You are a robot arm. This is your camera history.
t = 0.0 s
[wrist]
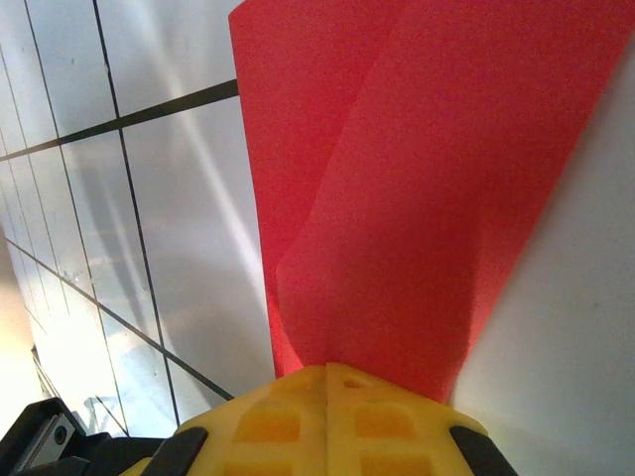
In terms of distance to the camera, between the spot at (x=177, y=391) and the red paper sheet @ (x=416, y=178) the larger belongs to the spot at (x=177, y=391).
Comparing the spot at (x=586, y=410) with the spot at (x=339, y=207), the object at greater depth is the spot at (x=339, y=207).
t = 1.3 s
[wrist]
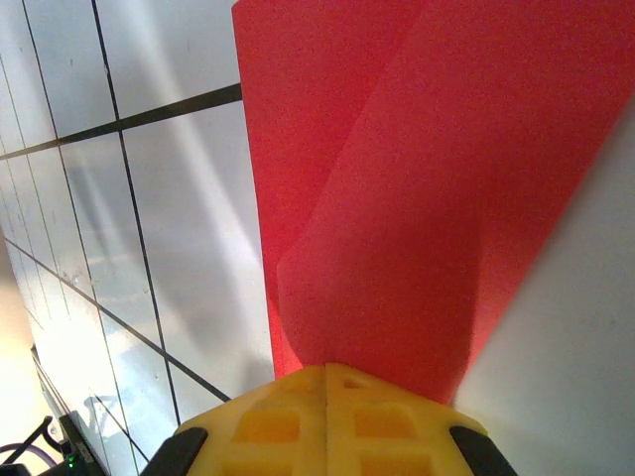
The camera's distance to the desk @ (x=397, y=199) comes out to 6.8 cm.
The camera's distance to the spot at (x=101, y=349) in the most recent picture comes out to 26.7 cm.
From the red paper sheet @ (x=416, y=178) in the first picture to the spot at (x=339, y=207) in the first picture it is 1.8 cm.
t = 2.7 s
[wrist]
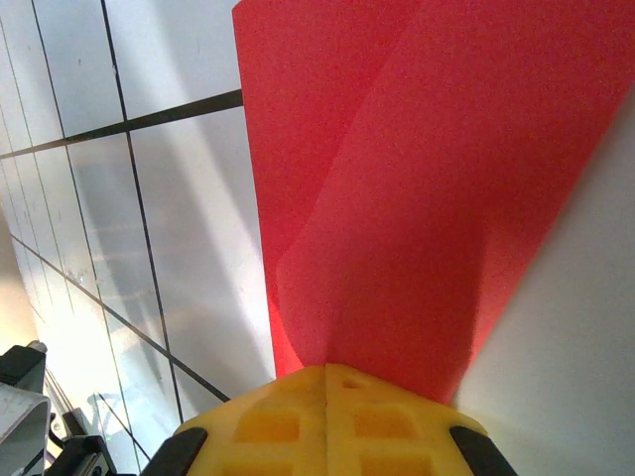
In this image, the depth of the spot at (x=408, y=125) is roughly 6.5 cm.
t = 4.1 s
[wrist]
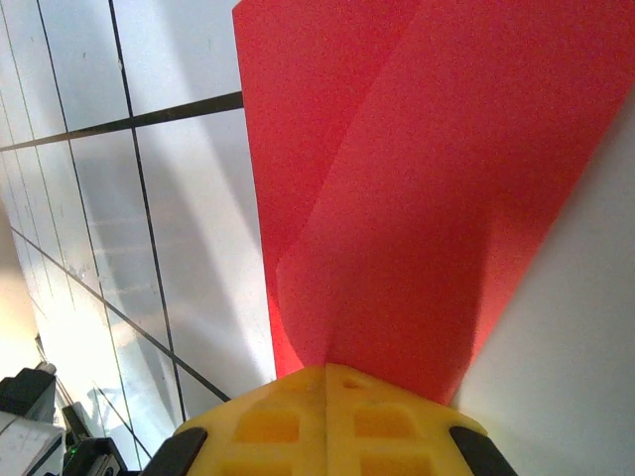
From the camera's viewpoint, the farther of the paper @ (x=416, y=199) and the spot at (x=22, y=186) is the spot at (x=22, y=186).
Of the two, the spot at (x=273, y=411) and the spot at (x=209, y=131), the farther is the spot at (x=209, y=131).
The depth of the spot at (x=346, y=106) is 7.1 cm.
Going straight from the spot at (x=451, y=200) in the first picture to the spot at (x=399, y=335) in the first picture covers 2.9 cm.
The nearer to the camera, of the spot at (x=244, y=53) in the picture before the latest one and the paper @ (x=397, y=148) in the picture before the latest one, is the paper @ (x=397, y=148) in the picture before the latest one.
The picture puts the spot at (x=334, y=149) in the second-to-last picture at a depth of 7.8 cm.
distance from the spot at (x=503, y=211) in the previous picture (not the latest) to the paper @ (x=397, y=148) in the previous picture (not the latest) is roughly 2.0 cm
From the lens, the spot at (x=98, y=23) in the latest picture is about 14.9 cm away.
